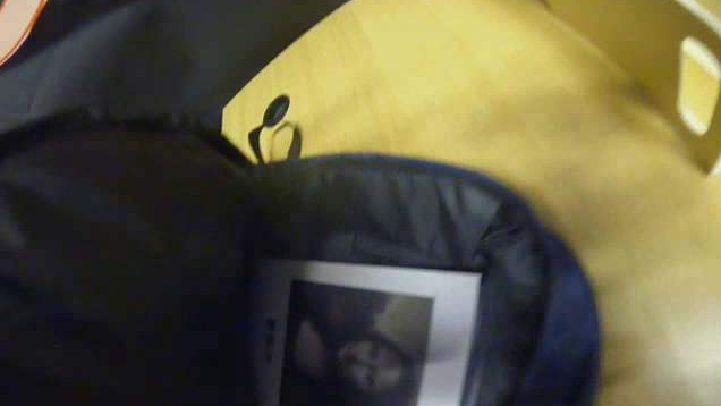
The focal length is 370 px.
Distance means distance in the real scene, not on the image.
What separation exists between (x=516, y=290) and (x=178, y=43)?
0.544 meters

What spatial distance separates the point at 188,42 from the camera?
1.458 feet

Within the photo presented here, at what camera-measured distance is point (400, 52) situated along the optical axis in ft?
1.220

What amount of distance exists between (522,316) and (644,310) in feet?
0.284

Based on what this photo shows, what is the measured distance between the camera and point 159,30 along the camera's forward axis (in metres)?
0.395

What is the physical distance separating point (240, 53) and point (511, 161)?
1.514 ft

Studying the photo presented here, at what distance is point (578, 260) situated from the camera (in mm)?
207

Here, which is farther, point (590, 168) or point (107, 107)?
point (107, 107)

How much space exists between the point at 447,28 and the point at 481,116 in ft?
0.456

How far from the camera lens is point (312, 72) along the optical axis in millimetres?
471

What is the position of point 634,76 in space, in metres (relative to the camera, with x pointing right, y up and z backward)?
(0.208, 0.129, -0.209)

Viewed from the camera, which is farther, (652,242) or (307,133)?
(307,133)

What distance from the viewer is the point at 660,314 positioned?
159 mm

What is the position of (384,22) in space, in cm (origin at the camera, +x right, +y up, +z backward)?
(2.8, 26.2, -40.5)

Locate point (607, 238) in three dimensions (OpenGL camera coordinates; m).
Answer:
(0.162, -0.018, -0.199)

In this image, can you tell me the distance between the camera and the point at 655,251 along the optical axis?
175 millimetres

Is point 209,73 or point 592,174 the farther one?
point 209,73

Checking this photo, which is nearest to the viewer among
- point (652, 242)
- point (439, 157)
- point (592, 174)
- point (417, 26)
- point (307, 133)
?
point (652, 242)

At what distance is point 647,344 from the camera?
0.518 ft

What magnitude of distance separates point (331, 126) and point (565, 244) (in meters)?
0.288

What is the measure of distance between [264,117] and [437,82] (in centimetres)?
25.9

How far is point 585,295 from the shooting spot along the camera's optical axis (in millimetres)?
183

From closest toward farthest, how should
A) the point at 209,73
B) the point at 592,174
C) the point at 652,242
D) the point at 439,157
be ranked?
the point at 652,242
the point at 592,174
the point at 439,157
the point at 209,73
